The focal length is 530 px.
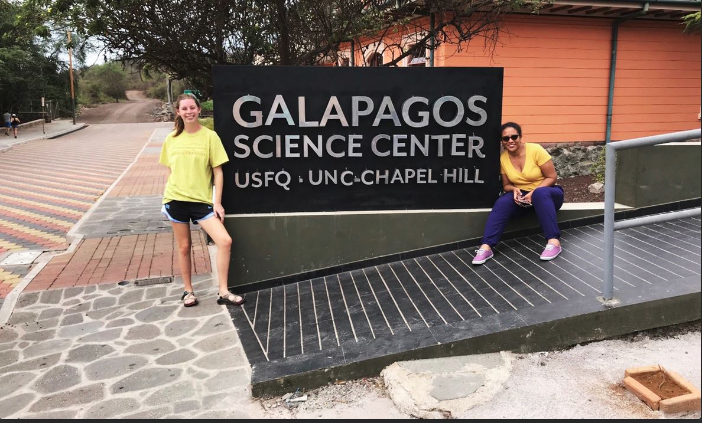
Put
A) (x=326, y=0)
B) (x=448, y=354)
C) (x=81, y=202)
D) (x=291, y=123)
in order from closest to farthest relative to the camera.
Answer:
(x=448, y=354)
(x=291, y=123)
(x=326, y=0)
(x=81, y=202)

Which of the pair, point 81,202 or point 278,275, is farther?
point 81,202

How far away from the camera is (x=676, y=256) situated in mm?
4316

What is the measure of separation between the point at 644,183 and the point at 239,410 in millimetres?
4478

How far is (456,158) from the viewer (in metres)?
5.21

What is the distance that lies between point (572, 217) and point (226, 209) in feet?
11.1

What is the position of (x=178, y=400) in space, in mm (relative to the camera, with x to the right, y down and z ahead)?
(-1064, 1168, 3293)

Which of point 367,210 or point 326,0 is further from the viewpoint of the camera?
point 326,0

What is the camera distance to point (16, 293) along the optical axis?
5.33 m

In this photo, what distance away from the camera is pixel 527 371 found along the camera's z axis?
3322 millimetres

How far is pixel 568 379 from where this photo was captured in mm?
3223

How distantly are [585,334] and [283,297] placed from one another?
2489 mm

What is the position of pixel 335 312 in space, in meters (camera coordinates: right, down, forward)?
(-0.12, 0.81, 4.23)

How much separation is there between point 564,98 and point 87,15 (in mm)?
8074

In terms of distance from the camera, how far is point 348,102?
5.00 m

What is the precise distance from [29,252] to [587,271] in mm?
6770

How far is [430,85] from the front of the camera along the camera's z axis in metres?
5.04

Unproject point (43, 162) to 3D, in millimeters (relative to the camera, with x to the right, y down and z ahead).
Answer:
(-10127, -1615, 17547)

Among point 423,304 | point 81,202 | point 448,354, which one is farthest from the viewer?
point 81,202

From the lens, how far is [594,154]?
1041 cm

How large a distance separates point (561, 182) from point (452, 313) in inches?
288

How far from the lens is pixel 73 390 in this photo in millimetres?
3465

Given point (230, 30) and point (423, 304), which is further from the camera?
point (230, 30)
